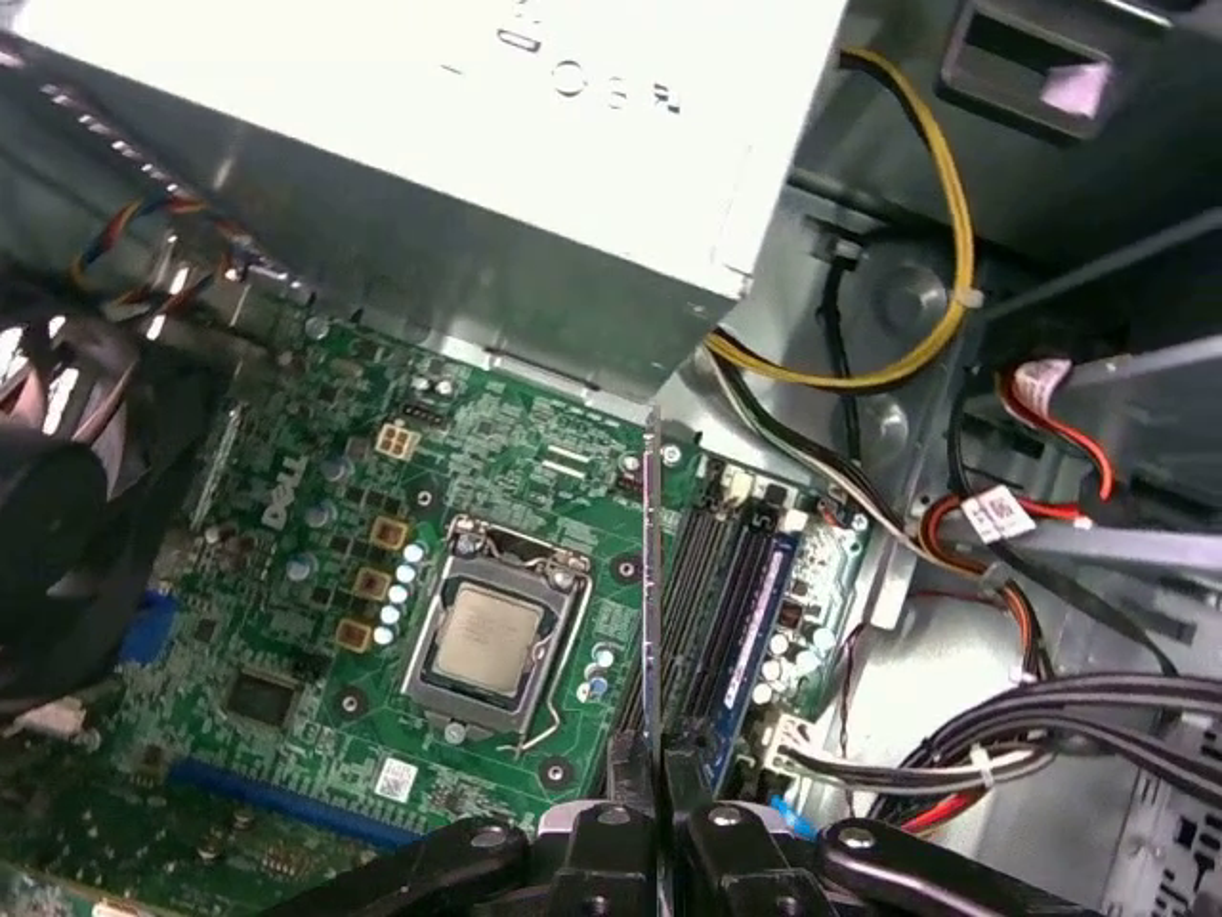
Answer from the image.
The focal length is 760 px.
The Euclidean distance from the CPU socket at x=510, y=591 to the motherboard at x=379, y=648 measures 5.0 centimeters.
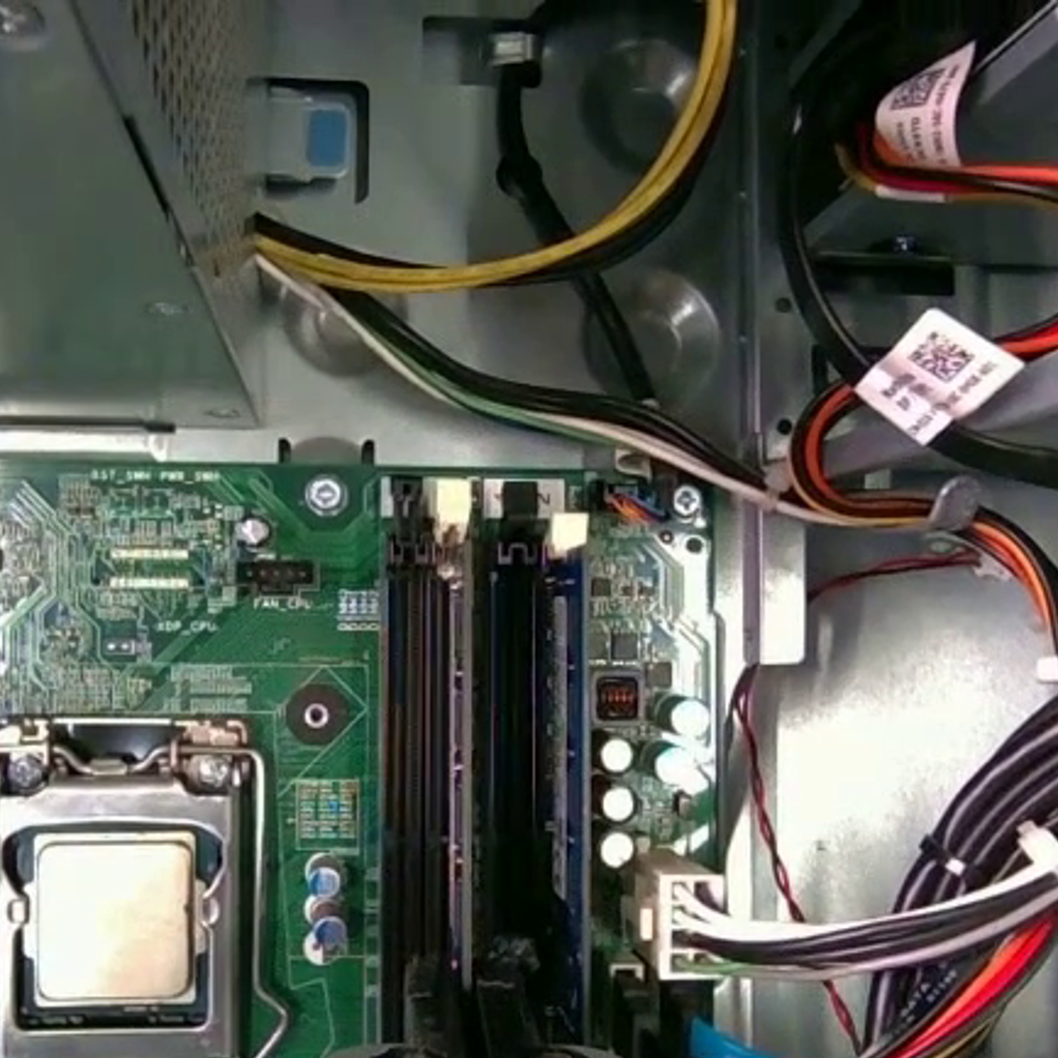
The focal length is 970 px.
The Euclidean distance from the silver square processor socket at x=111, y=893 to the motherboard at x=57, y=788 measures 2.2 centimeters.
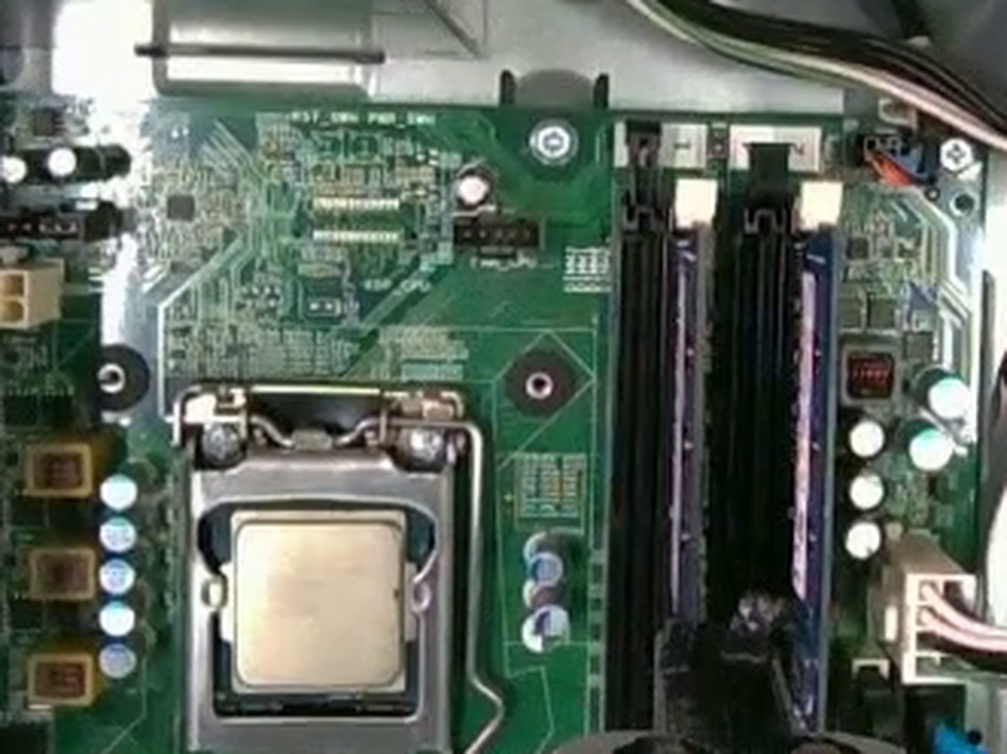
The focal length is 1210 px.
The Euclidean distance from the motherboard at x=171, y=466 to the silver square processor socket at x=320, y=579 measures 3.3 centimeters.
